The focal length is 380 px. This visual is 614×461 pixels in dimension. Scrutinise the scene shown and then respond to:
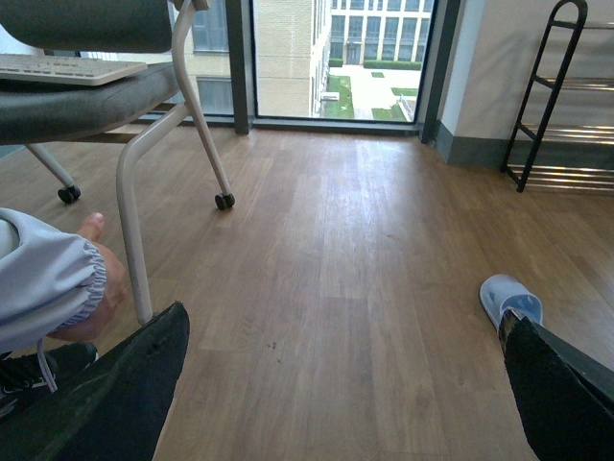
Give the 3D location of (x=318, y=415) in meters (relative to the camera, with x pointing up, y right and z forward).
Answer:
(-0.284, 0.018, 0.603)

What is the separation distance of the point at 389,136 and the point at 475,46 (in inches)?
22.12

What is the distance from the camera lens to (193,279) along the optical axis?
87.0 cm

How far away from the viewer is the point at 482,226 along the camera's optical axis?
110.3 centimetres

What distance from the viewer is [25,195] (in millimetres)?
1230

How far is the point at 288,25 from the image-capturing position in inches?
70.28

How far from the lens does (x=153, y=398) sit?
0.081 m

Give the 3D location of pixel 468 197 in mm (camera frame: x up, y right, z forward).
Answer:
(127, 537, 1264)

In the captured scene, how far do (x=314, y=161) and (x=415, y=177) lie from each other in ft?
1.294

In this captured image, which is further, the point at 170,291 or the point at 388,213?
the point at 388,213

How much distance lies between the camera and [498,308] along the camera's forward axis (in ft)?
2.490

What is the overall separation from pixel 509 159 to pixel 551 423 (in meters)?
1.647

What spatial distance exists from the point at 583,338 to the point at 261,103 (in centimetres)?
170.8

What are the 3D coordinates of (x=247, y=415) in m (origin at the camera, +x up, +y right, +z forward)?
(-0.283, -0.092, 0.600)

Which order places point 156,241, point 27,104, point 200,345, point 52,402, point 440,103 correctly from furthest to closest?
point 440,103, point 156,241, point 200,345, point 27,104, point 52,402

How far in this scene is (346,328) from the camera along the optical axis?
0.752 m

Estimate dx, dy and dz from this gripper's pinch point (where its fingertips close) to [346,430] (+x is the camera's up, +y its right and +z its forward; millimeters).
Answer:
(-277, 53, 480)

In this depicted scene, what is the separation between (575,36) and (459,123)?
0.432 metres

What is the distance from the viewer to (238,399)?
62.3cm

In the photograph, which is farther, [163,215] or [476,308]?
[163,215]

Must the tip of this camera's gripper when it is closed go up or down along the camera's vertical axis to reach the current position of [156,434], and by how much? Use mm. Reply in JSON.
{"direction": "down", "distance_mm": 23}

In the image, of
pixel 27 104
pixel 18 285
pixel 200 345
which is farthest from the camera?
pixel 200 345

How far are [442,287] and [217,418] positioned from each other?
1.796ft

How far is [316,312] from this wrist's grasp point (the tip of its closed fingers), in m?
0.700

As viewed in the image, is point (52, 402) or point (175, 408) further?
point (175, 408)

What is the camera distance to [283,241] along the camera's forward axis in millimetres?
1014

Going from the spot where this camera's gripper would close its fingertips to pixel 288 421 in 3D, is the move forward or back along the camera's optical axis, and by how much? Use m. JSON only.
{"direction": "forward", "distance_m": 0.492}
